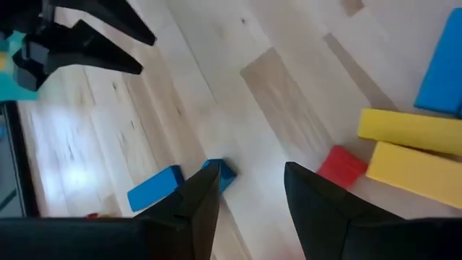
The red block seen at (342, 169): left or right of the hand? Answer in JSON. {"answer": "right"}
The blue block seen at (159, 186): left or right of the hand? Answer in JSON. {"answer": "left"}
The yellow block seen at (414, 170): left or right of the hand? Answer in JSON. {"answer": "right"}
What forward distance along the gripper's pointing direction separates the fingertips from the blue block seen at (159, 186) in inches? Answer in JSON. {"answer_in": 6.2}
How far ahead of the fingertips, in the direction they point, is the yellow block seen at (414, 170) in inches? Answer in JSON. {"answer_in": 1.9}
As viewed from the wrist camera, by how much is the blue block seen at (159, 186) above or below the gripper's line in inches? Answer in JSON. Use signs: + is up. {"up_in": -4.4}
Please estimate how far the red block seen at (342, 169) lies ahead of the gripper tips along its pointing axis. I need it in inches. Answer in JSON. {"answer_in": 3.0}
